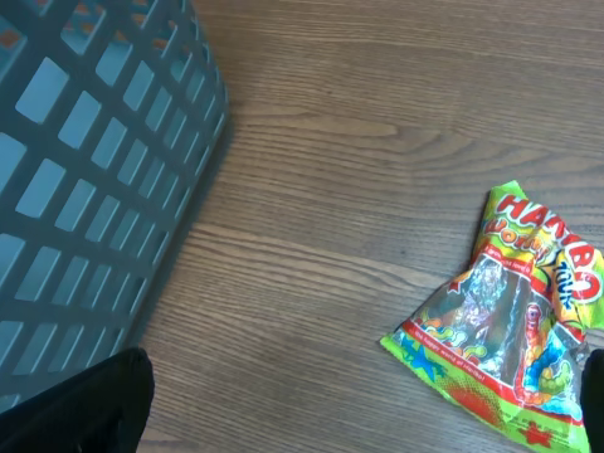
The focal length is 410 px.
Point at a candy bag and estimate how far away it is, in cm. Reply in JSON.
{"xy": [490, 341], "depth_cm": 26.7}
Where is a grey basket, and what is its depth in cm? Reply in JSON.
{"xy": [92, 98], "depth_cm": 19.6}
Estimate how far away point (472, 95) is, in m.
0.365
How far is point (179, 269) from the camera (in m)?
0.340
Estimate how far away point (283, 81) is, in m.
0.388
